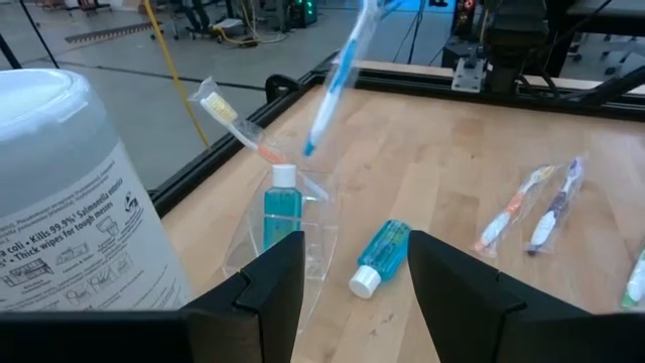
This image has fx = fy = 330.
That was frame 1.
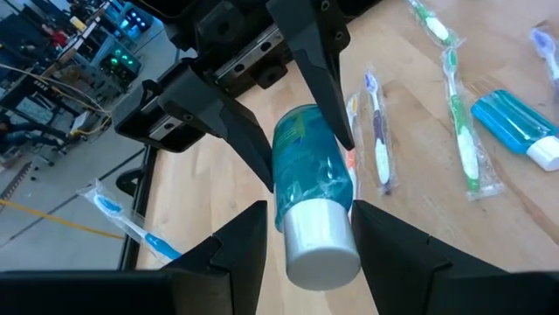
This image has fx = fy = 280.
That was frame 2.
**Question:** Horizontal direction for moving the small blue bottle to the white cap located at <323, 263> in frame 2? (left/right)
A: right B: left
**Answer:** B

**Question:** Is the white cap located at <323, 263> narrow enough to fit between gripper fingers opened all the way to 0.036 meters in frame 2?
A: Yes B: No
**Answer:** A

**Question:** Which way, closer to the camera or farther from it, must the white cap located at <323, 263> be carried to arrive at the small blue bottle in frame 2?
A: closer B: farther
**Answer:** B

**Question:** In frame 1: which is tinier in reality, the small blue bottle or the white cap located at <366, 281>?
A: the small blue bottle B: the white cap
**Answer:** B

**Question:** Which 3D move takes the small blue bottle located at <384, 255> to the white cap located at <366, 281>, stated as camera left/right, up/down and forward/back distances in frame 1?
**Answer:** 0.020 meters left, 0.017 meters down, 0.022 meters back

